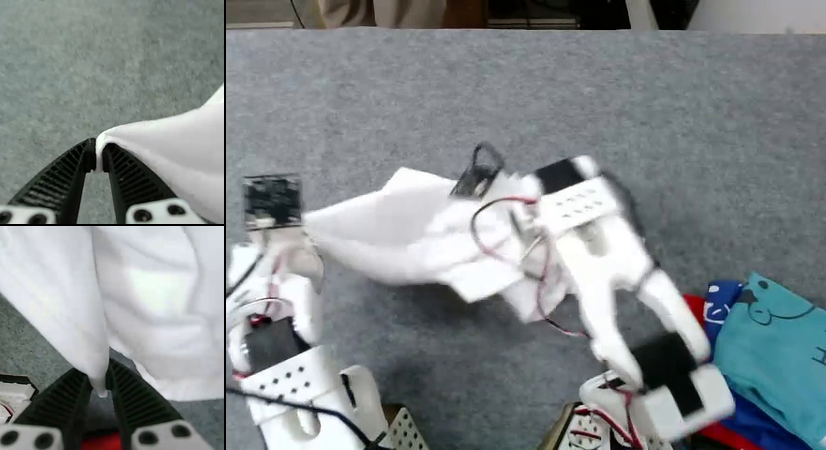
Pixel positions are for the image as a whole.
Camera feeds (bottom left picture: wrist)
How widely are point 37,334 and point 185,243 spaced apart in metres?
0.143

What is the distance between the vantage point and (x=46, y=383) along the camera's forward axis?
0.753ft

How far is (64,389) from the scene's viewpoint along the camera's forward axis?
10.3 centimetres

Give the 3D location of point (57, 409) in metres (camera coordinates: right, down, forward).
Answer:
(-0.023, 0.030, 0.091)

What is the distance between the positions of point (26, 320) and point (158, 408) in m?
0.146

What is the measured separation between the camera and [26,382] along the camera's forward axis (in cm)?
23.0

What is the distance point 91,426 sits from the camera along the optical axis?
26.2 centimetres

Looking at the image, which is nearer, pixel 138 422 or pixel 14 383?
pixel 138 422

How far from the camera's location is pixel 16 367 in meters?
0.221

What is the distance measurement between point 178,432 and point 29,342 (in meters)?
0.165

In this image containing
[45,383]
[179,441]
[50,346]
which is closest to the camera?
[179,441]

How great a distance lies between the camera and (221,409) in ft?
0.738

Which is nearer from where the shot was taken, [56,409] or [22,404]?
[56,409]

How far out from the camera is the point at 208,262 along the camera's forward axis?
14.0cm

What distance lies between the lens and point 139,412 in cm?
9.0

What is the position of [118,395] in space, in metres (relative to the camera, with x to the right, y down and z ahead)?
(0.003, 0.027, 0.101)

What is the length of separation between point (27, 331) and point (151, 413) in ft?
0.485
